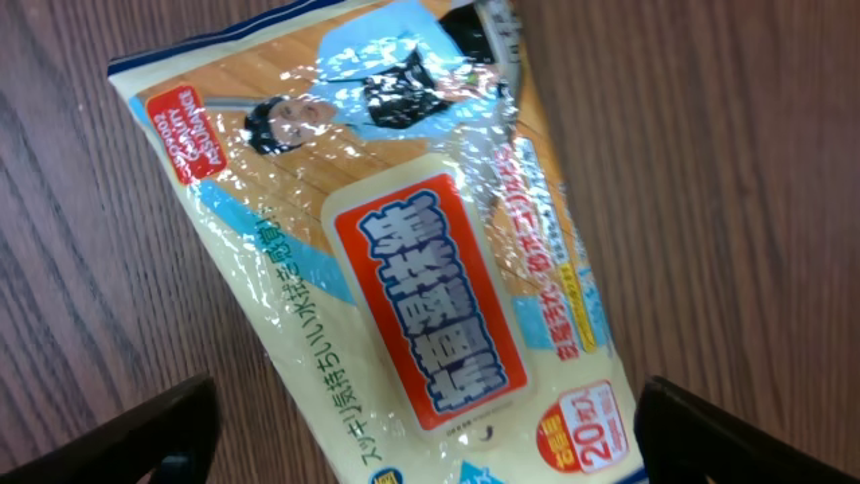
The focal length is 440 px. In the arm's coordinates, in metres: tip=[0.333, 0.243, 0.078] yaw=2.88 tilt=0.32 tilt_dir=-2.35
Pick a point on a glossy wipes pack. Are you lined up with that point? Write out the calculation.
Glossy wipes pack: at (402, 281)
Going straight down, the gripper lands at: (399, 315)
Error right in the picture ≈ 0.002 m
Error up in the picture ≈ 0.012 m
Picture right, in the arm's axes = (cos(yaw), sin(yaw)) = (cos(2.88), sin(2.88)) = (-0.966, 0.259)
Picture up, in the arm's axes = (-sin(yaw), cos(yaw)) = (-0.259, -0.966)
Move = error right × picture right + error up × picture up = 0.002 × (-0.966, 0.259) + 0.012 × (-0.259, -0.966) = (-0.005, -0.011) m
Target = tip + move = (0.333, 0.243) + (-0.005, -0.011) = (0.328, 0.232) m
Distance to move = √((-0.005)² + (-0.011)²) = 0.012 m
Lined up (within 0.02 m)? 0.012 < 0.02, so yes
